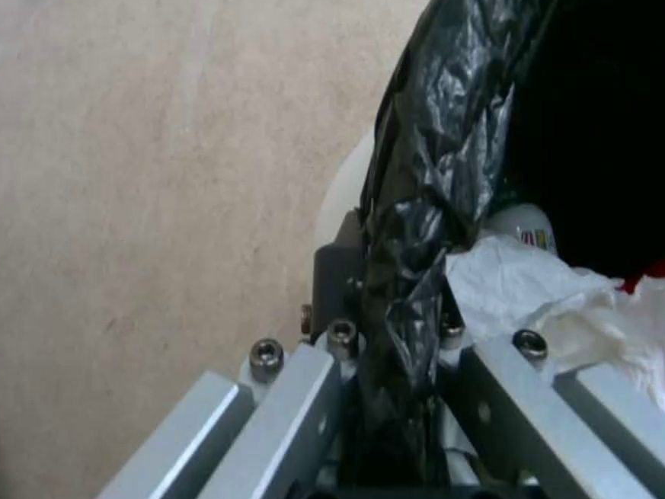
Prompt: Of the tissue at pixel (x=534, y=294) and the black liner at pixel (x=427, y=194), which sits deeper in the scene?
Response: the tissue

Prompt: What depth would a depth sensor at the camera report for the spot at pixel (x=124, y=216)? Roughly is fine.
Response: 50 cm

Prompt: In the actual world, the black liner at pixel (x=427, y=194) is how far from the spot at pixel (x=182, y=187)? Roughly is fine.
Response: 49 cm

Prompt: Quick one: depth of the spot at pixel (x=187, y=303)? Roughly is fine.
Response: 45 cm

